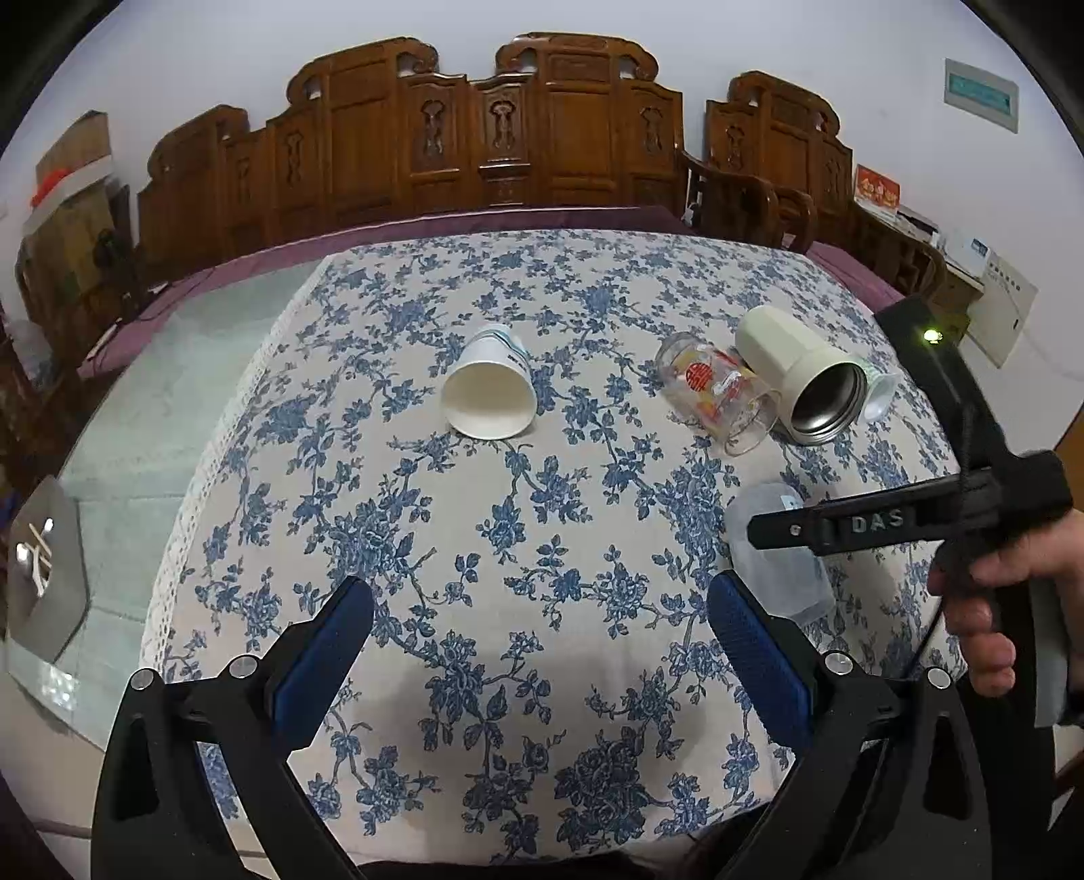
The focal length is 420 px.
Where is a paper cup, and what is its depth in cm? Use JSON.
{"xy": [487, 395], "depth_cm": 30.1}
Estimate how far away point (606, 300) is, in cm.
48.4
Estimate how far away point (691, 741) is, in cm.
17.9
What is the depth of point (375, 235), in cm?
101.2
